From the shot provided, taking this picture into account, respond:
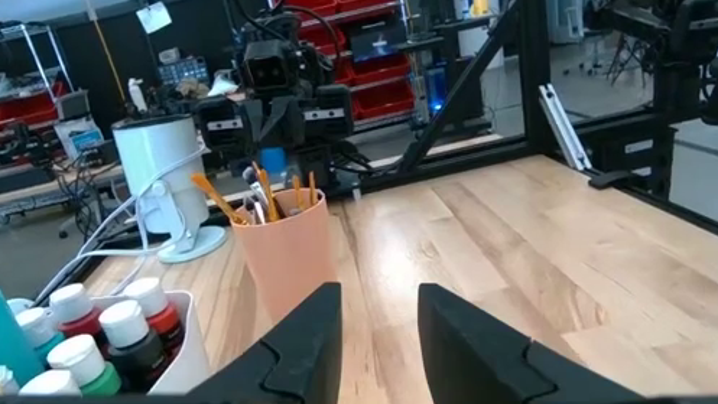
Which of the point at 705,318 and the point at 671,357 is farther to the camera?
the point at 705,318

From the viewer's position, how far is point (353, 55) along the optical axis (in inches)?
171.17

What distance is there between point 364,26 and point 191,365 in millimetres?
4287

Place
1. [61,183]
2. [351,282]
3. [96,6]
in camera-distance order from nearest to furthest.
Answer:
[351,282] < [61,183] < [96,6]

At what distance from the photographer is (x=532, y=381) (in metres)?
0.061

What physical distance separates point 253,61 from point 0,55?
4.932 metres

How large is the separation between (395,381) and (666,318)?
208mm

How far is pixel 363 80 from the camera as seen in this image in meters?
4.484

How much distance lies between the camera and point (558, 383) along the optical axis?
0.060 meters

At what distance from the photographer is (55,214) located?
4.360 m

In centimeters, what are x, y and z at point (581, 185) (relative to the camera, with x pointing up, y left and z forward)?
(2.1, -28.7, 61.7)

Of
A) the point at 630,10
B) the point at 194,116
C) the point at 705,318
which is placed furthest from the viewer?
the point at 630,10

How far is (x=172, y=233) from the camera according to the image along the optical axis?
632 millimetres

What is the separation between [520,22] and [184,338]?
62.9 cm

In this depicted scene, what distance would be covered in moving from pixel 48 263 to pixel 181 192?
126.70 inches

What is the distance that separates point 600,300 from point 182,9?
488.9 cm

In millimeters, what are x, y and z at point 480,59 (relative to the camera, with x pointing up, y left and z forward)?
(211, -180, 716)

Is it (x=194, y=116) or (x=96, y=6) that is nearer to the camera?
(x=194, y=116)

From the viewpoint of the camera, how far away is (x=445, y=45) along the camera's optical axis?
400.9 centimetres

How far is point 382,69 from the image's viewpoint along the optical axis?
4.401m

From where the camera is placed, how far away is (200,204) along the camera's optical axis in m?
0.657

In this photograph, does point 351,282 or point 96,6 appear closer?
point 351,282

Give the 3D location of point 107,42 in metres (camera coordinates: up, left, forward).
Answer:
(1.516, 2.394, 4.398)
